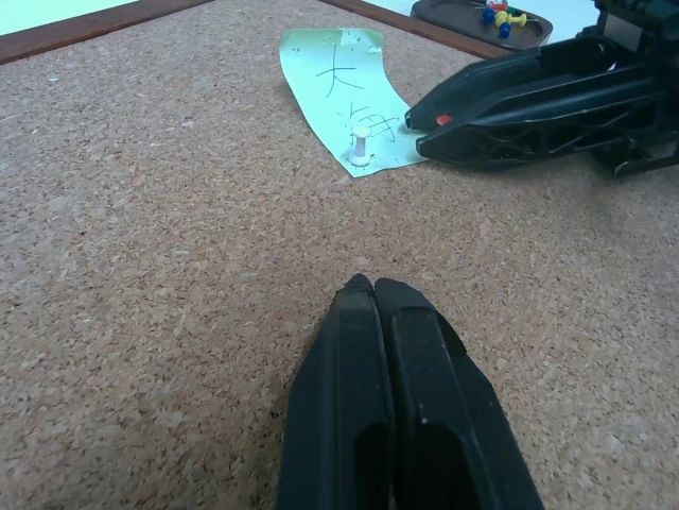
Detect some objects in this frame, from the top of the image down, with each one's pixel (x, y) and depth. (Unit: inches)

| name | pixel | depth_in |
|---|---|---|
| green paper note | [337, 79] | 6.9 |
| white push pin | [359, 156] | 5.8 |
| cork board | [176, 236] | 4.5 |

